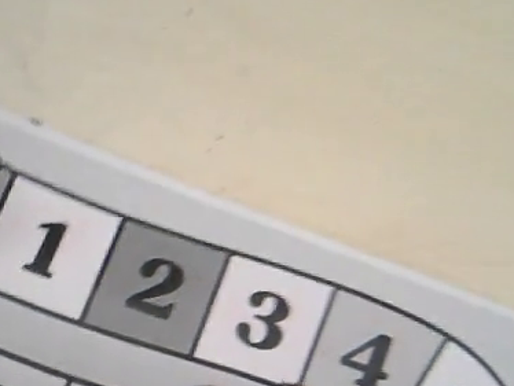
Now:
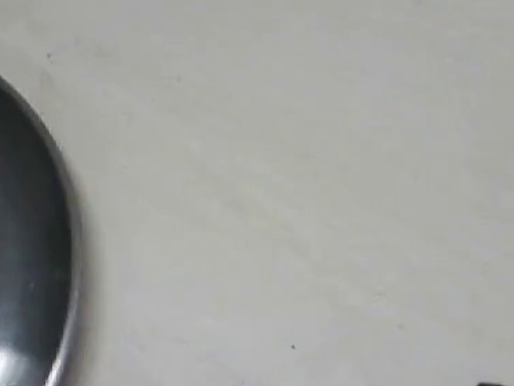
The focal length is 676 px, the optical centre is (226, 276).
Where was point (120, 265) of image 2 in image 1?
out of view
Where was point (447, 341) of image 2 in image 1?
[71, 5]
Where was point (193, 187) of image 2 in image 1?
out of view
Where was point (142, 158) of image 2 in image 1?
out of view
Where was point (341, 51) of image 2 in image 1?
out of view
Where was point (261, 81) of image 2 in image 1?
out of view
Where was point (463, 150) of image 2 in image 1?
out of view
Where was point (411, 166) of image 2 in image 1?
out of view
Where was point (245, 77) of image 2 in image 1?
out of view
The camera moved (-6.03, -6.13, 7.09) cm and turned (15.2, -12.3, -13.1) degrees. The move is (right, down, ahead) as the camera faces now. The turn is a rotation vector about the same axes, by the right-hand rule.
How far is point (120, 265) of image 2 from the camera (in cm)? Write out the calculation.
Match in image 1: out of view, so can't triangulate
Depth by eye: about 26.0 cm
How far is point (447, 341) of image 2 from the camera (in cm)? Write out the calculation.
Match in image 1: (71, 5)
Lens distortion: small
Without the rotation = (71, 5) rotated by (-15.2, 12.3, 13.1) degrees = (264, 190)
Shift in x = 264 - 447 = -183 px
Pixels from centre = 264 - 226 = 38 px
Depth = (focal length * move right - pixels from centre * move ahead) / shift = (676 * (-6.03) - 38 * 7.09) / (-183) = (-4076.28 - 269.42) / (-183) = -4345.7 / (-183) = 23.7 cm
